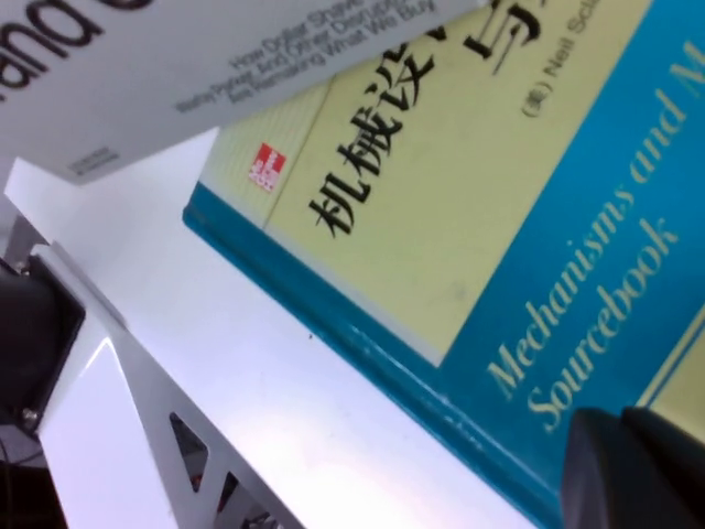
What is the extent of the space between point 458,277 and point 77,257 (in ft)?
1.228

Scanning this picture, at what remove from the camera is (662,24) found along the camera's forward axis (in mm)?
143

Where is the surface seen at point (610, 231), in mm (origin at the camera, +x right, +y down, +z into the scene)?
(56, -10, 145)

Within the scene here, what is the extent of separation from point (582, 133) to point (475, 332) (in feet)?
0.169

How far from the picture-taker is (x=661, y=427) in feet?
0.349

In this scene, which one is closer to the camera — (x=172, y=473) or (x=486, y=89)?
(x=486, y=89)

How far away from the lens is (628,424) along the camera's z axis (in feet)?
0.351

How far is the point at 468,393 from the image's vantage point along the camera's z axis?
0.162 meters

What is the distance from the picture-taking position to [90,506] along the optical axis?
1.479ft

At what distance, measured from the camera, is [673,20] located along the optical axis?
0.141m

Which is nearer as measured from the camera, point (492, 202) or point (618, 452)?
point (618, 452)

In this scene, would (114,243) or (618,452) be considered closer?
(618,452)

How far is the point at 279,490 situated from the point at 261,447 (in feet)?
0.079

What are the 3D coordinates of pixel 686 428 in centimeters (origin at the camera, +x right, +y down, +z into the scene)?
(6.7, 3.0, 13.4)

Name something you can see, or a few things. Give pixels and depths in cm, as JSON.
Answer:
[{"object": "pale yellow book", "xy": [474, 187], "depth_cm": 16.5}]

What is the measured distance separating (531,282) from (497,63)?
5.5 centimetres

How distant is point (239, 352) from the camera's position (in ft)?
1.211

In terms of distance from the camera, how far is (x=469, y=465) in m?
0.162
